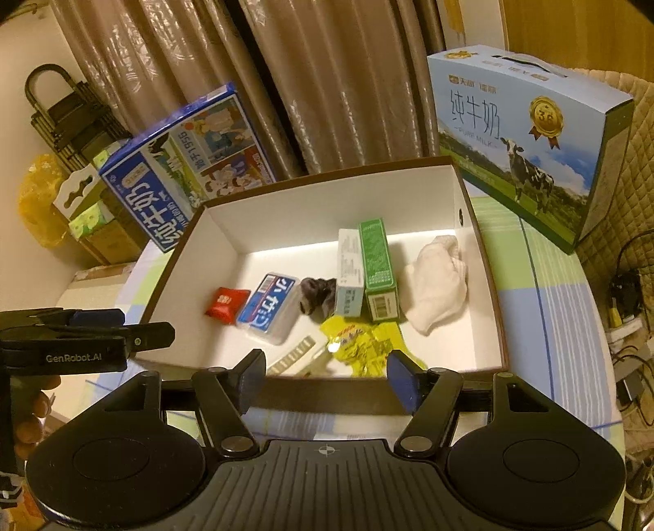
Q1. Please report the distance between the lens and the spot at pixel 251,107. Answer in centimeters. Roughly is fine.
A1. 125 cm

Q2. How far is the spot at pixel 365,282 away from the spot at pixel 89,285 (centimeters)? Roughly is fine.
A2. 153 cm

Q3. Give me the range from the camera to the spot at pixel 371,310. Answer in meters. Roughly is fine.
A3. 0.31 m

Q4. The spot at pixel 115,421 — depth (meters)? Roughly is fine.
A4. 0.06 m

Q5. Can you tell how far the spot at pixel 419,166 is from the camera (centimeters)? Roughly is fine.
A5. 32 cm

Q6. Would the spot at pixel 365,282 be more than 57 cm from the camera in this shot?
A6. no

